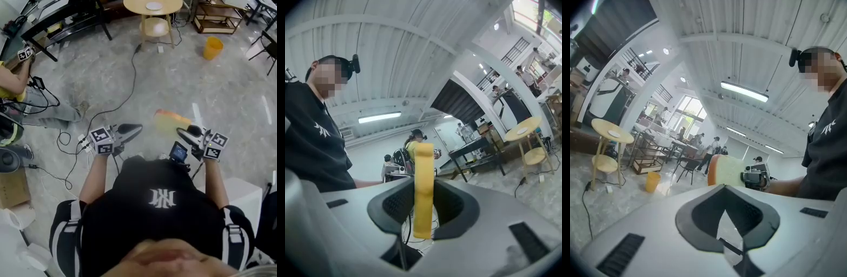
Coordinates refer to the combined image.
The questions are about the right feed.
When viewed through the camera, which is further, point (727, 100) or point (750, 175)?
point (727, 100)

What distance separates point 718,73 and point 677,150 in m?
3.010

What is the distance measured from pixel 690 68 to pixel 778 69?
2.048 meters

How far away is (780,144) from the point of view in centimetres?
318.1

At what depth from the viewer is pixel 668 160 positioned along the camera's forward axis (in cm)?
294.4

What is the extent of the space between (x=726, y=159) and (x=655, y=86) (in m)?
2.038

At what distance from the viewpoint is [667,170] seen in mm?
2272

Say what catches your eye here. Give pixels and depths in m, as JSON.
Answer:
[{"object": "strip light", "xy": [744, 92], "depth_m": 1.631}]

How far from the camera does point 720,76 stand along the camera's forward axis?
1945 mm

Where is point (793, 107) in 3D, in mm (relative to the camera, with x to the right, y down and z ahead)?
(1995, -781, 1397)

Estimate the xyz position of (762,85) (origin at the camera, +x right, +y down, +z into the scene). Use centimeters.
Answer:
(114.2, -120.0, 151.4)

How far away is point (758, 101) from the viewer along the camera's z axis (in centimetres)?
201.8

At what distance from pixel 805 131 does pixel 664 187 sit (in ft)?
13.405

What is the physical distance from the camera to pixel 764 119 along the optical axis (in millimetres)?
2521

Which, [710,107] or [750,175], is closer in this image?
[750,175]

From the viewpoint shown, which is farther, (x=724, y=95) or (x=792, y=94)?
(x=724, y=95)

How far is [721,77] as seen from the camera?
6.450 feet

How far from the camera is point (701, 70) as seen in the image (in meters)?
2.057
